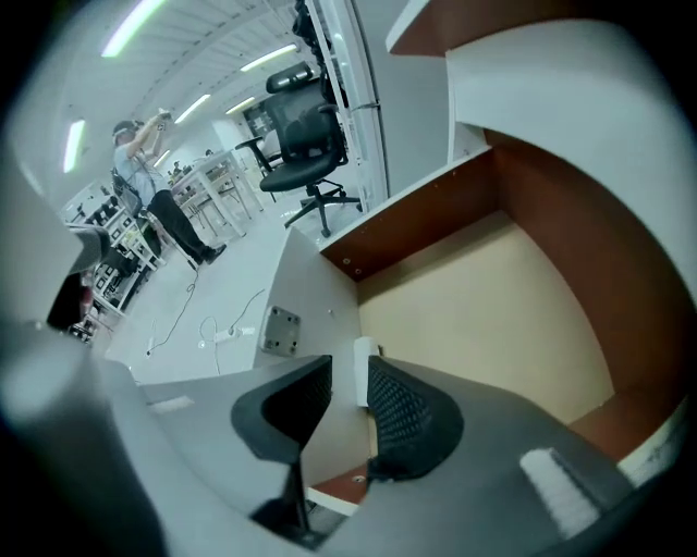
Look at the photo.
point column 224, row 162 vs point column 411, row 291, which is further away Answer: point column 224, row 162
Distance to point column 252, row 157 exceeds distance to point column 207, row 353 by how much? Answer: approximately 1507 millimetres
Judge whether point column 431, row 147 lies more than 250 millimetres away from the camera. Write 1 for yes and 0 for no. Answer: 1
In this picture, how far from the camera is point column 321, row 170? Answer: approximately 807 millimetres
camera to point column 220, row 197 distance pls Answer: approximately 1203 millimetres
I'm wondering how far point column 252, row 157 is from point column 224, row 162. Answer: approximately 1401 millimetres
